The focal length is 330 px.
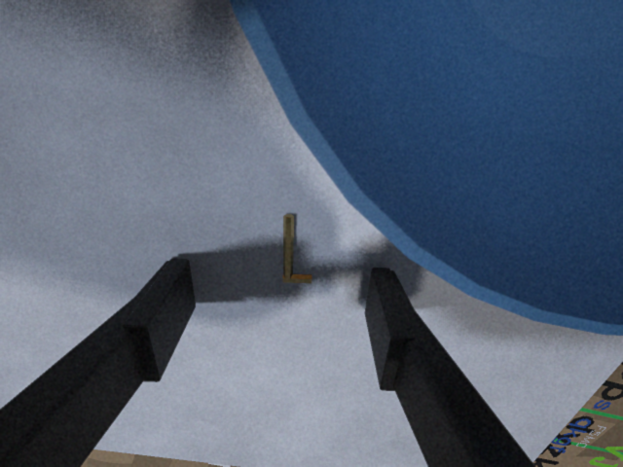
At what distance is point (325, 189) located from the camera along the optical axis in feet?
0.421

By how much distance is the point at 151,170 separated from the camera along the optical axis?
4.92 inches

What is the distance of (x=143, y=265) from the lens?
0.473 ft

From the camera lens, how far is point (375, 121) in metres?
0.078

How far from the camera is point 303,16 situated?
0.062 m

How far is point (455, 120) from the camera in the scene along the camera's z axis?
3.87 inches

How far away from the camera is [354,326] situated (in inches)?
6.29

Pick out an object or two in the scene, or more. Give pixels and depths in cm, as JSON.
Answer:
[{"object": "hex key", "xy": [289, 254], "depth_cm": 13.7}]

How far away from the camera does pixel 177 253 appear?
0.464 ft
